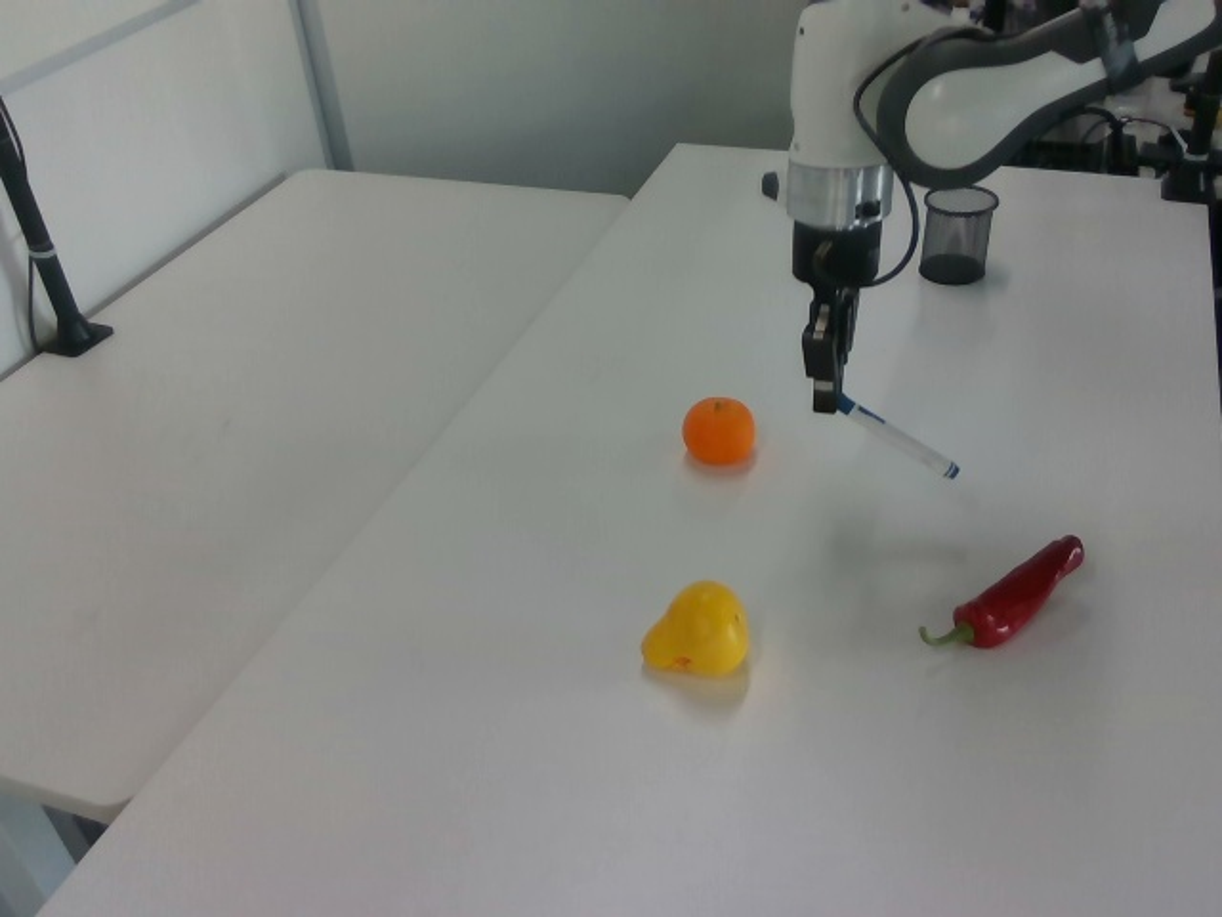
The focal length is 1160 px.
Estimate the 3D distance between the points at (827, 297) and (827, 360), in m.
0.054
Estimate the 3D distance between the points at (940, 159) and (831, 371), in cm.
23.5
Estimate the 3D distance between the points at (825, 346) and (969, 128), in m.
0.231
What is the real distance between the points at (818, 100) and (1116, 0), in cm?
22.4
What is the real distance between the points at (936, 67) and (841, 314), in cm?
24.9
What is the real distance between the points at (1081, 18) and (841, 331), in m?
0.324
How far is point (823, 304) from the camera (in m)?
0.996
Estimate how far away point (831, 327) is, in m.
1.004
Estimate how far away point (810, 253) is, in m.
0.982
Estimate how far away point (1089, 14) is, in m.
0.779
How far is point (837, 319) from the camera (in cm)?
99.9
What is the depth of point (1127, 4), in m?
0.772
